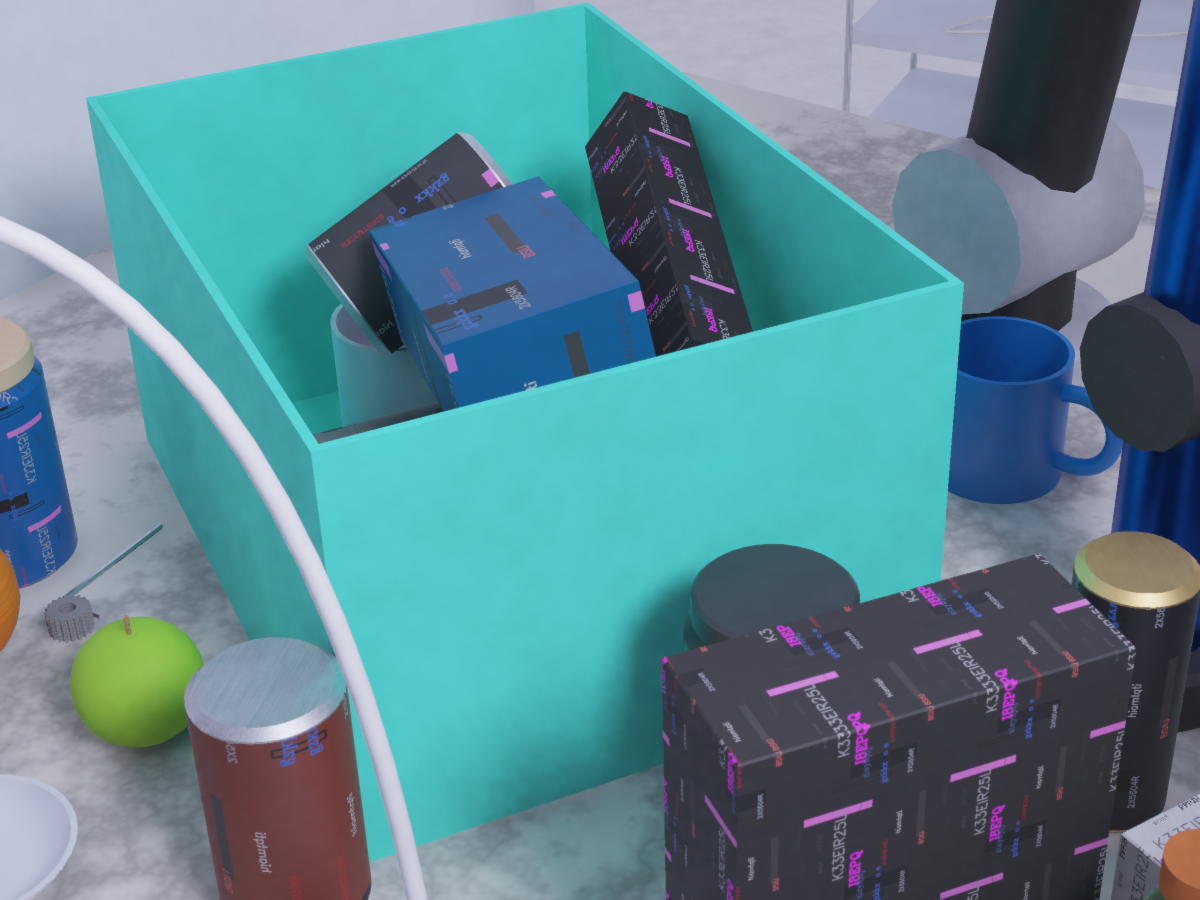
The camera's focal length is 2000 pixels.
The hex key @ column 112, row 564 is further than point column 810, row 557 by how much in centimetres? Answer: 25.9 centimeters
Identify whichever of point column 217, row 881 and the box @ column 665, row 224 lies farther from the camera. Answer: the box @ column 665, row 224
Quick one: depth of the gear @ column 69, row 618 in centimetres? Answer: 103.5 centimeters
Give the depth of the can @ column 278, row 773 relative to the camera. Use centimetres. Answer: 80.1 centimeters
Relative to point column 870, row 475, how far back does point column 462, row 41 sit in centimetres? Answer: 24.8 centimeters
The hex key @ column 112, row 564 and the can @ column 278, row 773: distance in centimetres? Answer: 33.2 centimeters
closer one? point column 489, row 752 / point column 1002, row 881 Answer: point column 1002, row 881
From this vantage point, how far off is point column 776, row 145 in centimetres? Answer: 100.8 centimeters
